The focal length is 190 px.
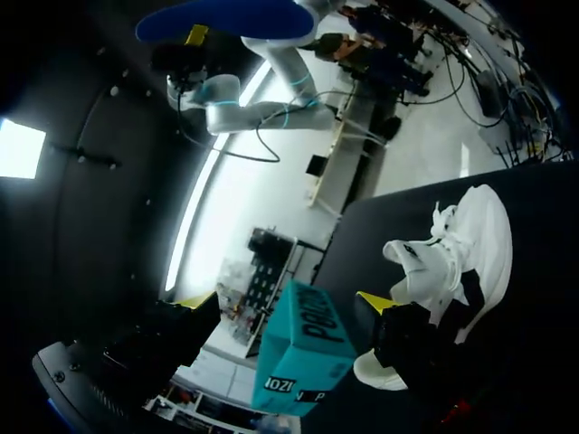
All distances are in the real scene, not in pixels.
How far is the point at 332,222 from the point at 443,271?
3.111 m

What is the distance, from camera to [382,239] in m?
0.463

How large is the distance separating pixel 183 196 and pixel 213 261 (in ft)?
4.193

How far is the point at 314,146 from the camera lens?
3.167 m

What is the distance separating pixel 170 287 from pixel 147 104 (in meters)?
3.050

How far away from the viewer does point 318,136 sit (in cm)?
316.2

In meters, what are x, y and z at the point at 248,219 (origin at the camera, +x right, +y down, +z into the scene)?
(-0.682, -0.046, 3.209)

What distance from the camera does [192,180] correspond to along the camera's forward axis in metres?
2.826

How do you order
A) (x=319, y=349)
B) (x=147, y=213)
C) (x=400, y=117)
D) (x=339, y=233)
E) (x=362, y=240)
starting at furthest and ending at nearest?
(x=147, y=213) > (x=400, y=117) > (x=339, y=233) > (x=362, y=240) > (x=319, y=349)

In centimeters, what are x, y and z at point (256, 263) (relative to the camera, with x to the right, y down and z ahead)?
(-48.5, 63.2, 282.9)

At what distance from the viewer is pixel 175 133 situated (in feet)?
8.339

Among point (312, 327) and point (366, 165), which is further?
point (366, 165)

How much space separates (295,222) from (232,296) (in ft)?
5.808

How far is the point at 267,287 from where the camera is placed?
2.832 meters

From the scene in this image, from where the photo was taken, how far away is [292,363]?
30.6 centimetres

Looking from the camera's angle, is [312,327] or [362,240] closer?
[312,327]

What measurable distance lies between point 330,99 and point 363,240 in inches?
142.43

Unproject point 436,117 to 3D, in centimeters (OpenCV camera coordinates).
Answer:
(151.4, -106.5, 129.2)

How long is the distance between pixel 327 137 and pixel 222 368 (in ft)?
14.440

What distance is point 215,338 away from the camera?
2905 millimetres

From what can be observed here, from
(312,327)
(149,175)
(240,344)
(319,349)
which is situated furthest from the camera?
(240,344)

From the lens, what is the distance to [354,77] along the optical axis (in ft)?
7.427

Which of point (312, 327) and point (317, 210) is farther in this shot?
point (317, 210)
